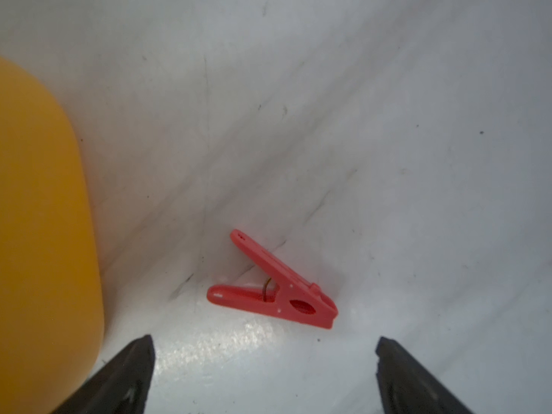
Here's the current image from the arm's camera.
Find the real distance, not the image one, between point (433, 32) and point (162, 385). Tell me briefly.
About 7.5 inches apart.

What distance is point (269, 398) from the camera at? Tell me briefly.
Close to 4.9 inches.

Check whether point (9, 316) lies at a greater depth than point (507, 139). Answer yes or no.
no

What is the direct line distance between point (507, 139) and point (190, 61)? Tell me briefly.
Roughly 5.3 inches.

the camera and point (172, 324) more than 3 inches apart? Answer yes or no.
yes

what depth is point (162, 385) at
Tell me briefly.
I'd estimate 4.8 inches.

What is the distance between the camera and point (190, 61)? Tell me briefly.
4.1 inches.

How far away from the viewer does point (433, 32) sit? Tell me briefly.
Approximately 4.1 inches.

